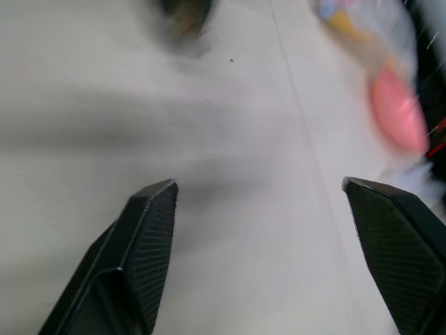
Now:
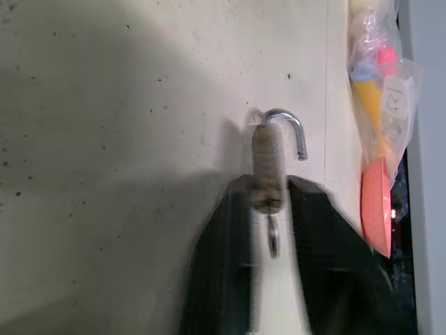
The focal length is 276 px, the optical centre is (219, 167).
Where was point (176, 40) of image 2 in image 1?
[124, 75]
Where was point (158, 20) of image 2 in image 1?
[110, 70]
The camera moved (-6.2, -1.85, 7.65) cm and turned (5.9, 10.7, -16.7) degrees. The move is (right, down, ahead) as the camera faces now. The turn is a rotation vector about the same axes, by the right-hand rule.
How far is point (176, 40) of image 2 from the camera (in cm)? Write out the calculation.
Same point in image 1: (124, 75)
Lens distortion: small
With the camera's turn undone = (124, 75) rotated by (-5.9, -10.7, 16.7) degrees = (96, 68)
Disparity in x = 96 - 176 = -80 px
Pixels from centre = 96 - 219 = -123 px
Depth = (focal length * move right - pixels from centre * move ahead) / disparity = (276 * (-6.2) - (-123) * 7.65) / (-80) = (-1711.2 - (-940.95)) / (-80) = -770.25 / (-80) = 9.6 cm
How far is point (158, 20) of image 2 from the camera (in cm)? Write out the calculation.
Same point in image 1: (110, 70)
Lens distortion: small
With the camera's turn undone = (110, 70) rotated by (-5.9, -10.7, 16.7) degrees = (83, 58)
Disparity in x = 83 - 158 = -75 px
Pixels from centre = 83 - 219 = -136 px
Depth = (focal length * move right - pixels from centre * move ahead) / disparity = (276 * (-6.2) - (-136) * 7.65) / (-75) = (-1711.2 - (-1040.4)) / (-75) = -670.8 / (-75) = 8.9 cm
